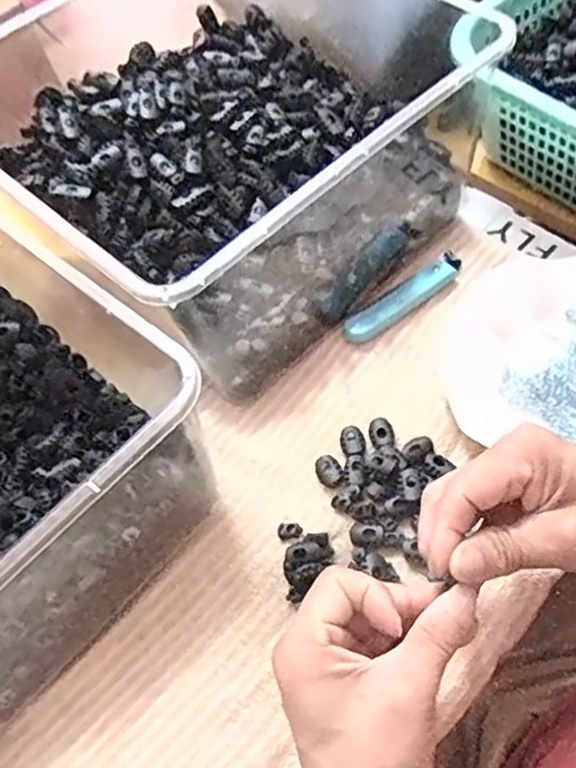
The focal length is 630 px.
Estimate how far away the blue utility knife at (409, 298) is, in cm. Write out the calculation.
Edges: (345, 339), (460, 261)
True span parallel to the image plane: about 10.7 cm
Span in pixels = sqrt((460 - 345)^2 + (339 - 261)^2) = 139 px
Distance = focal length * true span / span in pixels = 630 * 10.7 / 139 = 48.5 cm
